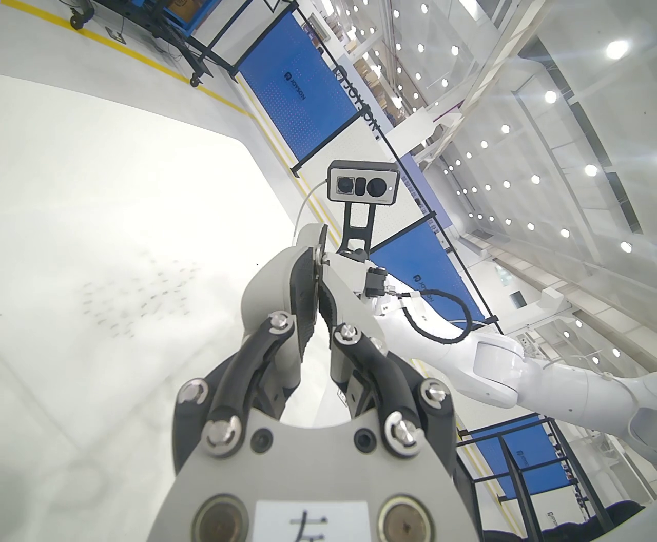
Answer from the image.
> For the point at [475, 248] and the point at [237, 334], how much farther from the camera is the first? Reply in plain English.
Something like 5.53 meters.
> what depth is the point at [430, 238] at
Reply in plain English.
Somewhere near 3.09 meters.
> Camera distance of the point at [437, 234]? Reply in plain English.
Estimated at 3.09 meters.
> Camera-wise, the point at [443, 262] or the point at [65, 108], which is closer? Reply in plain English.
The closer one is the point at [65, 108].
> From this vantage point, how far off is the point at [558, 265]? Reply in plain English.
About 5.10 meters.
